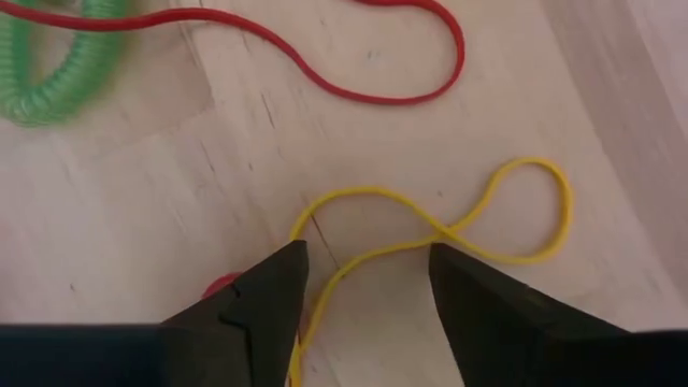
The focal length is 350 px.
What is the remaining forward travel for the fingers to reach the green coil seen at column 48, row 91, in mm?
12 millimetres
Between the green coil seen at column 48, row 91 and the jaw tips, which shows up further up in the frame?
the green coil seen at column 48, row 91
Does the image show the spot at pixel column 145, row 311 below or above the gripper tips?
below
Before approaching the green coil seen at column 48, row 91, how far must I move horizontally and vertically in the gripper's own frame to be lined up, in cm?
9.8 centimetres left; 4.9 centimetres up
